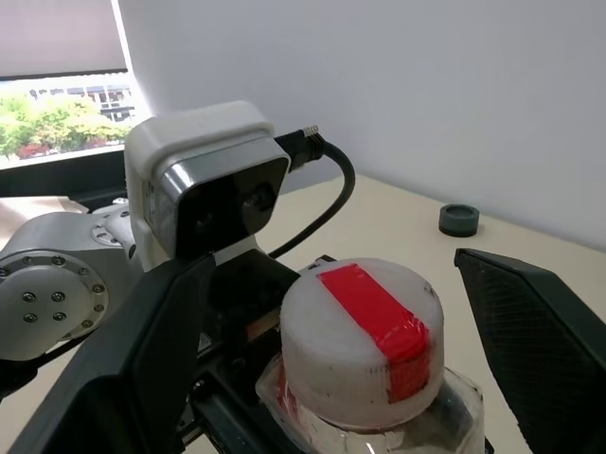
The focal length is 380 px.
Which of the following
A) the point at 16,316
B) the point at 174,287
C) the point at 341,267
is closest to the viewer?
the point at 174,287

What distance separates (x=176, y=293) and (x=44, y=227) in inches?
6.80

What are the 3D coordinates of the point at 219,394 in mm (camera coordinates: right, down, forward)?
(-26, 57, 125)

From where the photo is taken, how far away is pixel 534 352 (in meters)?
0.071

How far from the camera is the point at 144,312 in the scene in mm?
67

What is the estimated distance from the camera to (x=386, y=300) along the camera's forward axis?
87 mm

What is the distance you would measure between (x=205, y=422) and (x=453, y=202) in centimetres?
70.1

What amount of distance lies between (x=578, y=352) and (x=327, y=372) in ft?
0.146

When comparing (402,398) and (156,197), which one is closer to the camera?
(402,398)

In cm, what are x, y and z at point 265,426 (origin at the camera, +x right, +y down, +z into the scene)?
(-1.0, 6.0, 11.2)

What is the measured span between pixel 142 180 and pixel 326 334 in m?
0.073

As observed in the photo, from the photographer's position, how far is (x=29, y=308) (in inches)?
7.43

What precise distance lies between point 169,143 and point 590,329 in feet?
0.344

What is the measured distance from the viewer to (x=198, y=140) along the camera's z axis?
11.0 centimetres

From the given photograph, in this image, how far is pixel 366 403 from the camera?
78 mm

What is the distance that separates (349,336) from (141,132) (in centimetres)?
8.3

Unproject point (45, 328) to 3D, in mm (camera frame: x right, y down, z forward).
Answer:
(-134, 54, 196)

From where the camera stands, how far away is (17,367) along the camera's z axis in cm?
20.7

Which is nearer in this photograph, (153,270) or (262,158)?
(153,270)

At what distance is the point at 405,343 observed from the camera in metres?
0.079

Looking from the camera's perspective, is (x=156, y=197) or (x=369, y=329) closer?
(x=369, y=329)

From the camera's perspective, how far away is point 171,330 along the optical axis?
72mm

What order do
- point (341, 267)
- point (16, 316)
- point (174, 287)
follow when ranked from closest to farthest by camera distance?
point (174, 287) → point (341, 267) → point (16, 316)
